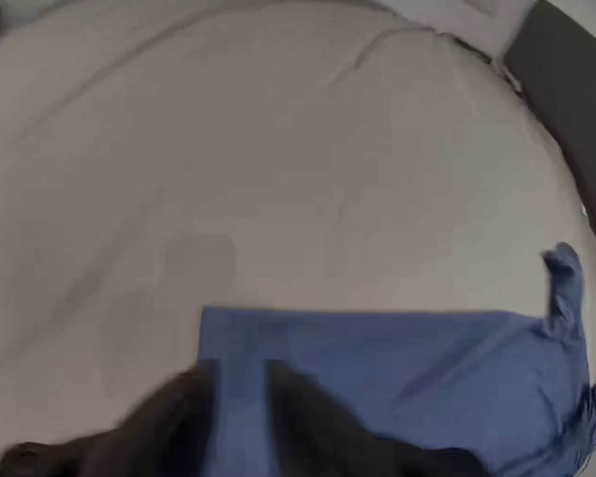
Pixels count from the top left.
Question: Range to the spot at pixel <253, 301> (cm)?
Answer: about 18 centimeters

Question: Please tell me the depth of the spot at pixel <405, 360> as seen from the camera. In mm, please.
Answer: about 188 millimeters

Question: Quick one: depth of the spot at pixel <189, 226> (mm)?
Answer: about 188 millimeters

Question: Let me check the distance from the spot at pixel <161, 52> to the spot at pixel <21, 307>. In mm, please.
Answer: about 357 millimeters

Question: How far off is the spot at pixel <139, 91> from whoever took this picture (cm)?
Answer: about 24 centimeters

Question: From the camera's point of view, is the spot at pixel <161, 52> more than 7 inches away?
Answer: yes

